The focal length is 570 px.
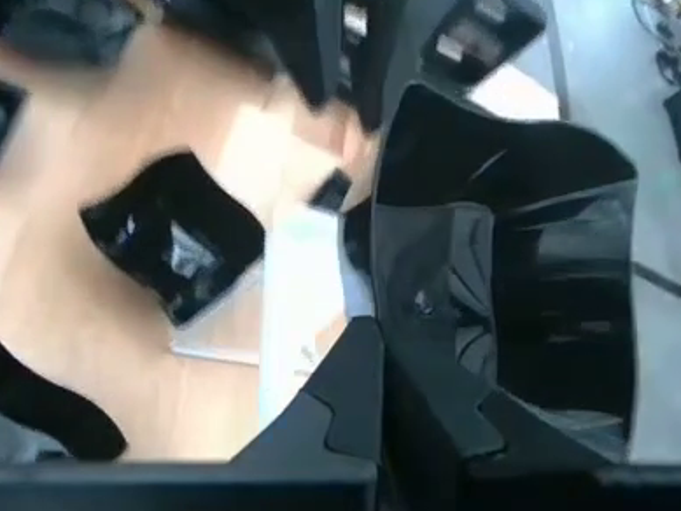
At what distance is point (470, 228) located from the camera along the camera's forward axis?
0.158 metres

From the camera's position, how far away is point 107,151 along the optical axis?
13.96 inches

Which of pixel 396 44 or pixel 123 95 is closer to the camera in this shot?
pixel 396 44

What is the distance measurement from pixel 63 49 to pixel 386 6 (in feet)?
0.707

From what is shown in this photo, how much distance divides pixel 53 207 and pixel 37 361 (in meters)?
0.091

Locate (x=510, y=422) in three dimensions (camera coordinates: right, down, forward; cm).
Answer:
(1.9, 1.9, 6.6)

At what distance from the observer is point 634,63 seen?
3.337 meters

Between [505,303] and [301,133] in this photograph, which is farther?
[301,133]

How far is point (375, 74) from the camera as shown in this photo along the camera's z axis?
23.4 centimetres

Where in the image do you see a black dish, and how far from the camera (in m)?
(526, 272), 0.157 m

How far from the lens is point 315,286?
219 mm

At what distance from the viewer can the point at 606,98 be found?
9.731 ft

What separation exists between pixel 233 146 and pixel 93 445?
0.231 meters

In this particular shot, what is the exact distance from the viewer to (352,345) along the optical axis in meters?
0.088

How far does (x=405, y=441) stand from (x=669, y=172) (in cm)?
342.3

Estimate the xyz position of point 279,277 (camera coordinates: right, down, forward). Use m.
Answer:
(-0.023, 0.008, 0.208)

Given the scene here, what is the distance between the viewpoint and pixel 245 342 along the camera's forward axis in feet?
1.168

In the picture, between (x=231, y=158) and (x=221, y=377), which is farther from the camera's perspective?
(x=231, y=158)
